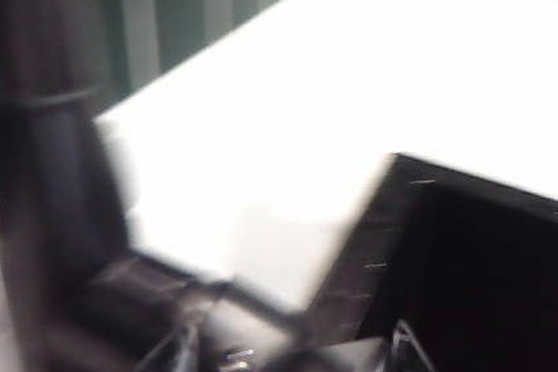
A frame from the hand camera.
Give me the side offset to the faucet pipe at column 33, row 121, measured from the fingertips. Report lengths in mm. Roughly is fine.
Left: 66 mm
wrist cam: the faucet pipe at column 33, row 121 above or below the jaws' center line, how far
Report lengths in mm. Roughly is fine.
Up: 9 mm
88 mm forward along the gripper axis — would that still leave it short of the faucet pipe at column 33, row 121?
No
